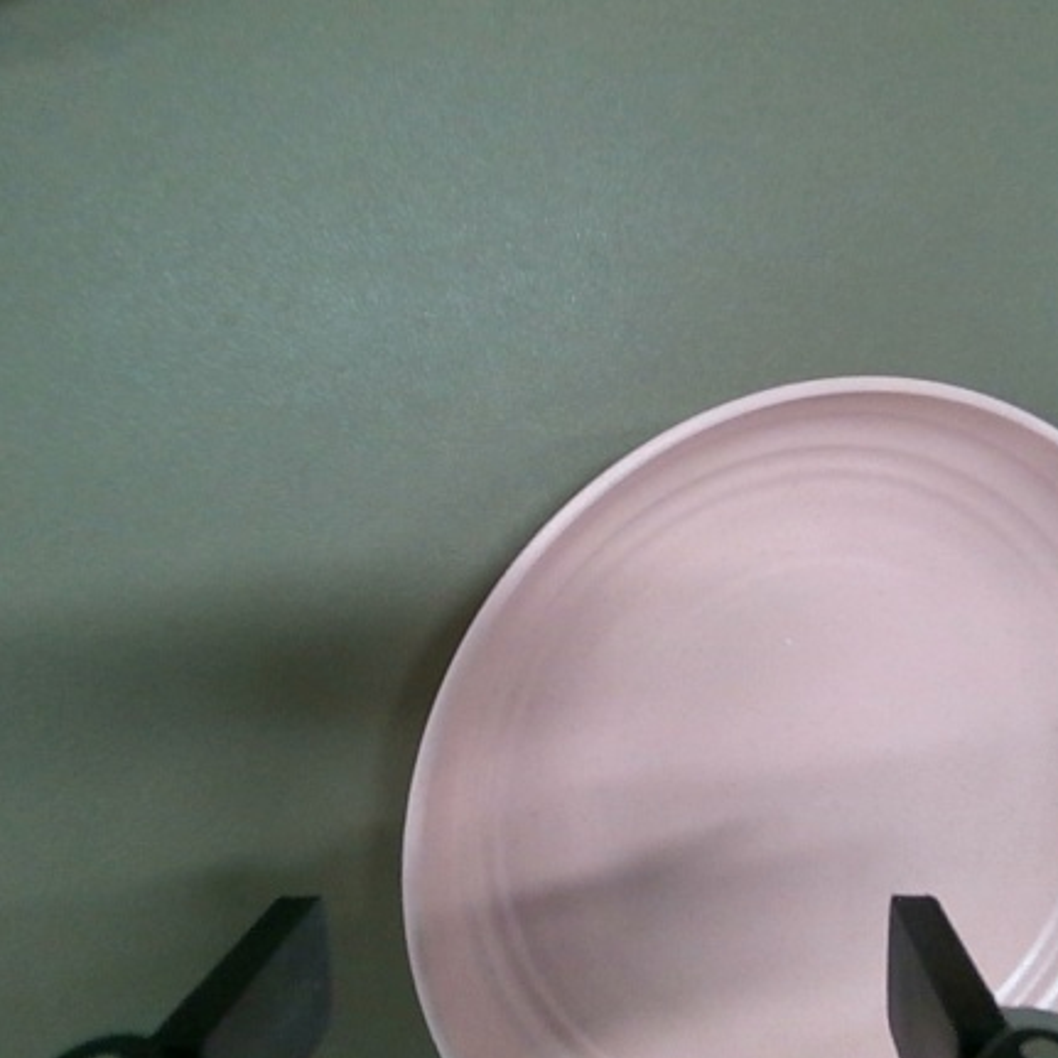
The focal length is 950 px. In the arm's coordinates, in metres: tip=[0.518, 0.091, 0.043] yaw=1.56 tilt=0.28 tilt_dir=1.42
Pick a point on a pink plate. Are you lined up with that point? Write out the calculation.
Pink plate: at (855, 644)
Spot straight below the gripper: (563, 811)
Offset right in the picture ≈ 0.073 m
Offset up in the picture ≈ 0.032 m
Picture right, in the arm's axes = (cos(yaw), sin(yaw)) = (cos(1.56), sin(1.56)) = (0.011, 1.000)
Picture up, in the arm's axes = (-sin(yaw), cos(yaw)) = (-1.000, 0.011)
Move = offset right × picture right + offset up × picture up = 0.073 × (0.011, 1.000) + 0.032 × (-1.000, 0.011) = (-0.031, 0.073) m
Target = tip + move = (0.518, 0.091) + (-0.031, 0.073) = (0.487, 0.164) m
Distance to move = √((-0.031)² + 0.073²) = 0.079 m
Lined up (within 0.02 m)? 0.079 ≥ 0.02, so no
